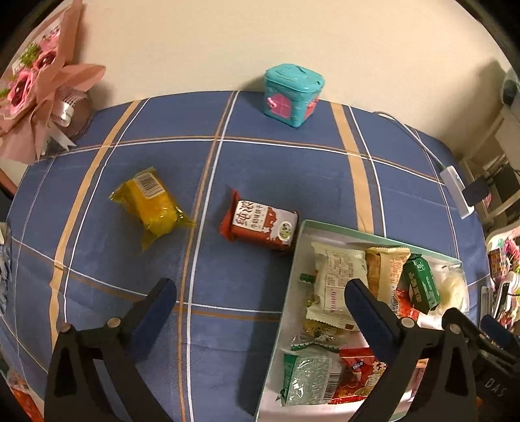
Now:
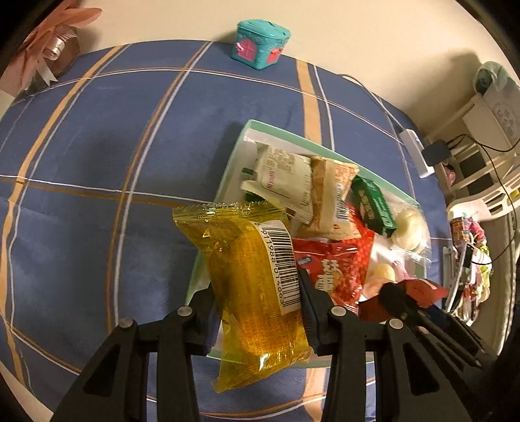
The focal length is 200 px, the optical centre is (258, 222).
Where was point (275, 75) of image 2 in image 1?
[315, 132]
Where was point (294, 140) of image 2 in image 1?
[348, 233]
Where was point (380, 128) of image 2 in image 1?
[422, 175]
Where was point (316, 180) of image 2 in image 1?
[372, 280]
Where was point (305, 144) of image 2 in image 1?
[359, 235]
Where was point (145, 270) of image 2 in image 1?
[215, 373]
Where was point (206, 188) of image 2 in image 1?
[266, 298]
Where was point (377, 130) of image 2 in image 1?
[420, 180]
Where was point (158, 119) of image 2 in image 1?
[201, 214]
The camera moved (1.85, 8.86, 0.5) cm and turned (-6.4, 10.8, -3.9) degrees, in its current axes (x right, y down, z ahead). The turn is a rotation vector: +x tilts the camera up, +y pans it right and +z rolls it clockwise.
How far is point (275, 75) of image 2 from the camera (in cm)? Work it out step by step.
Match in image 1: (315, 132)
Lens distortion: too large to triangulate
Estimated depth ~ 28.4 cm
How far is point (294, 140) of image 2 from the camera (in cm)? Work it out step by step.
Match in image 1: (348, 233)
Lens distortion: too large to triangulate
Estimated depth ~ 21.4 cm
